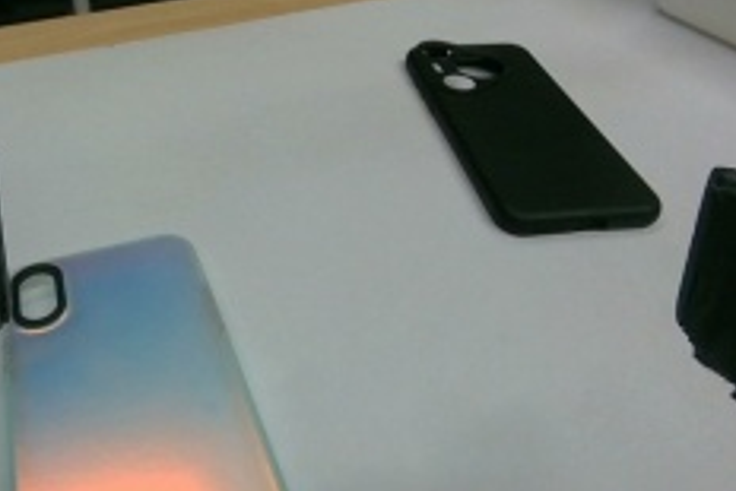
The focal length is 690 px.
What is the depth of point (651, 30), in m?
0.471
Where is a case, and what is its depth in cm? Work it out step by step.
Position in the image: (138, 410)
Edges: (7, 406), (245, 388)
Size in the image = √((245 - 7)² + (406 - 388)²) = 239 px
Actual size ≈ 7.5 cm
Depth = focal length · actual size / size in the image = 690 · 7.5 / 239 = 21.7 cm
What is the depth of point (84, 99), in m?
0.378
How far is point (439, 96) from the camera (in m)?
0.371
